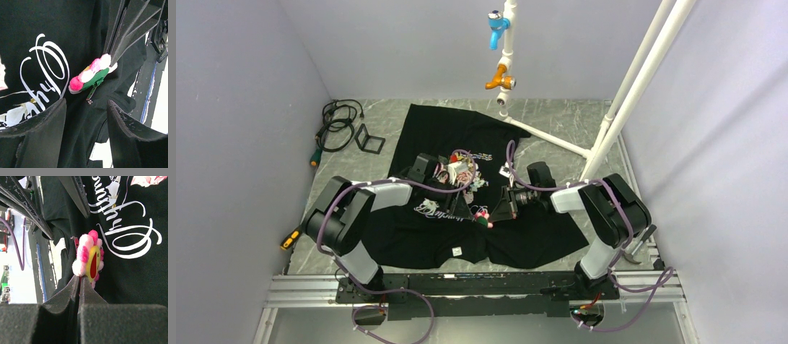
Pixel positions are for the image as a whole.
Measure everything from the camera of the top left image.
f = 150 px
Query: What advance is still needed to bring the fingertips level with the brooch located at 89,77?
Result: Looks like 0.022m.
